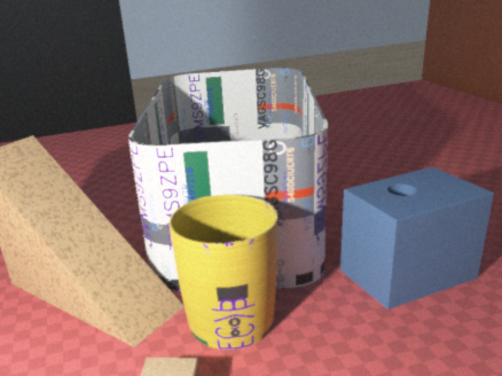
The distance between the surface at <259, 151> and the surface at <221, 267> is 9.4 centimetres.
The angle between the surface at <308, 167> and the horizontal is 90 deg.
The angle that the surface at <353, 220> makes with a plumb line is 0 deg.
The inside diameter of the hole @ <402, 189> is 2.2 centimetres.
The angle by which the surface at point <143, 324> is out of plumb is 52 deg.
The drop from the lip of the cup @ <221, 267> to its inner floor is 8.4 centimetres.
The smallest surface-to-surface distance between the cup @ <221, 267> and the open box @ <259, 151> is 0.4 centimetres.
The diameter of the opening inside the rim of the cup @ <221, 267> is 7.0 centimetres.
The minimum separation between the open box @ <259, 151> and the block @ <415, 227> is 1.3 centimetres.
